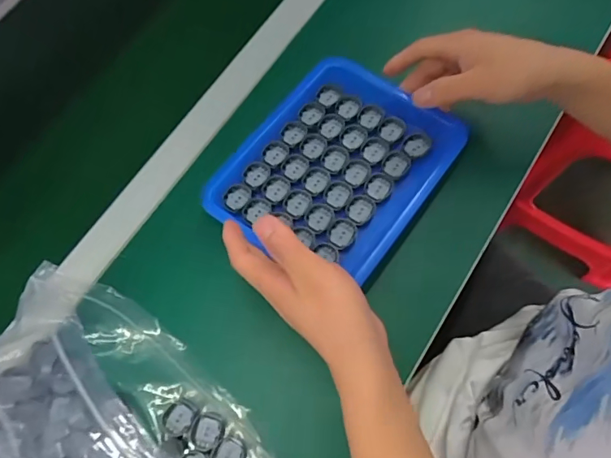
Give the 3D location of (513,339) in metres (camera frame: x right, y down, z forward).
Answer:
(0.222, 0.117, 0.501)

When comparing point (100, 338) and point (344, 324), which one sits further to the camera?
point (100, 338)

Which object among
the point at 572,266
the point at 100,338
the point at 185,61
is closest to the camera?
the point at 100,338

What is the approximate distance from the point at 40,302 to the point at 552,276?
102.0 cm

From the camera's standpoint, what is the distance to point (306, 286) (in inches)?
12.27

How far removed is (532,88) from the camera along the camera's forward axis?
384 millimetres

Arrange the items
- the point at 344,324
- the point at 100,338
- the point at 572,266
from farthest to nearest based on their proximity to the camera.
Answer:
the point at 572,266, the point at 100,338, the point at 344,324

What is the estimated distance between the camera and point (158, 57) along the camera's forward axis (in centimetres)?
66.9

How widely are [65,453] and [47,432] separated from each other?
0.024 m

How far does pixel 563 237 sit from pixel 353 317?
0.835m

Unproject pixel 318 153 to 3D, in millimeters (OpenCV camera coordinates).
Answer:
(13, -76, 468)

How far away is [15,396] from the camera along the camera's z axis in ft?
1.271

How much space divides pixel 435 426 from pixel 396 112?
1.068 feet

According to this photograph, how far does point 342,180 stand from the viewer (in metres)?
0.452

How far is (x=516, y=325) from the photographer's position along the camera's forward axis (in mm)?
510

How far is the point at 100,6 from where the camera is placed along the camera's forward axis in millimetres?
584

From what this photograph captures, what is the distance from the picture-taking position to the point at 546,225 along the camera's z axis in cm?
96.9

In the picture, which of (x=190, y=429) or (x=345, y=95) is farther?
(x=345, y=95)

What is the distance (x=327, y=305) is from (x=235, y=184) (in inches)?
7.63

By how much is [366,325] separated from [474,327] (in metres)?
0.268

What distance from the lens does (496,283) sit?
1.891 feet

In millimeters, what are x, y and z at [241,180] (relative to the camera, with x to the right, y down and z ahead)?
(-62, -47, 461)

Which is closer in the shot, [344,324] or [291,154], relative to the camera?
[344,324]
